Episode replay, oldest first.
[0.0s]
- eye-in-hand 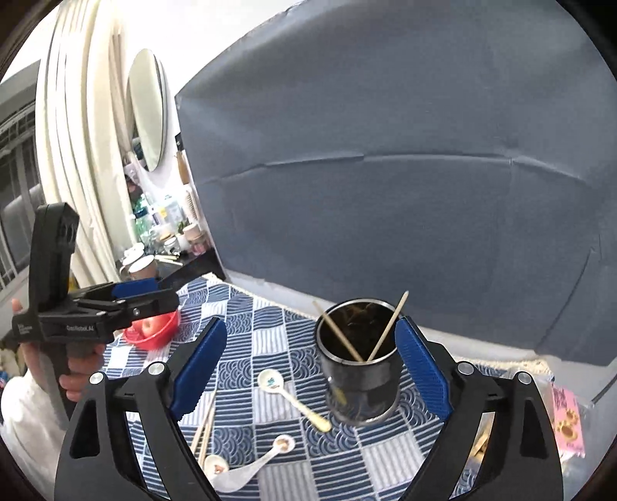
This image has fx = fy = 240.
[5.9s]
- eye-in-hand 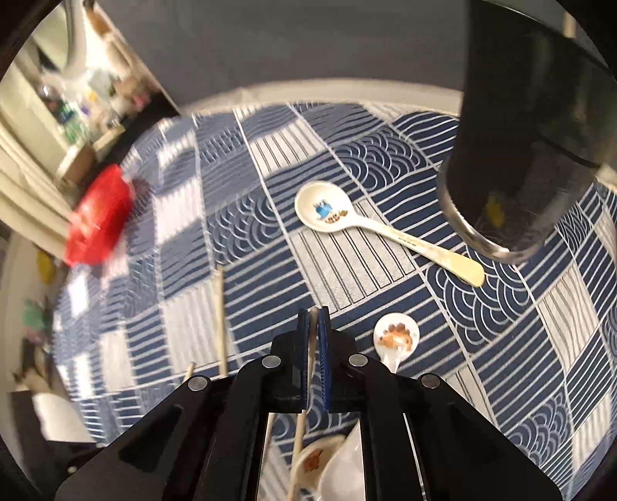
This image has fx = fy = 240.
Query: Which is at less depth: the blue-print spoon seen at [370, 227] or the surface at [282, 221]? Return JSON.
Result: {"result": "blue-print spoon seen at [370, 227]"}
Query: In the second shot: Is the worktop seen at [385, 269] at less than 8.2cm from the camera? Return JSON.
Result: {"result": false}
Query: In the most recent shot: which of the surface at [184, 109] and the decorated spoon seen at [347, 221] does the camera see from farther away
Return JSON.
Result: {"result": "surface at [184, 109]"}
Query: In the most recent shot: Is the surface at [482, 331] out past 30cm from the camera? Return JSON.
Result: {"result": false}
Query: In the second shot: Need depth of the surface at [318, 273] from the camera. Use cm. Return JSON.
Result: {"result_cm": 17.6}
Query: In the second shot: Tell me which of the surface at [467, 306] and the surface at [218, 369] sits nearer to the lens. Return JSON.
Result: {"result": "surface at [467, 306]"}
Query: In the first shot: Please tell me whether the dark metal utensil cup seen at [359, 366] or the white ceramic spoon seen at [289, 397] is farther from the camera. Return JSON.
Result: {"result": "white ceramic spoon"}
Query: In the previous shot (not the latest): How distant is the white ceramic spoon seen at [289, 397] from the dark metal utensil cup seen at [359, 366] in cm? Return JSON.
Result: {"result_cm": 19.1}
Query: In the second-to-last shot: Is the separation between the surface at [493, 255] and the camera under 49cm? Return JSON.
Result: {"result": true}
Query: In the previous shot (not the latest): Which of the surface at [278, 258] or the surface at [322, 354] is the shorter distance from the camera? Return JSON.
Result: {"result": "surface at [322, 354]"}
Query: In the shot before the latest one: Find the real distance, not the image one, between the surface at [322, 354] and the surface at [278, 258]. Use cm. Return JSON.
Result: {"result_cm": 36.8}
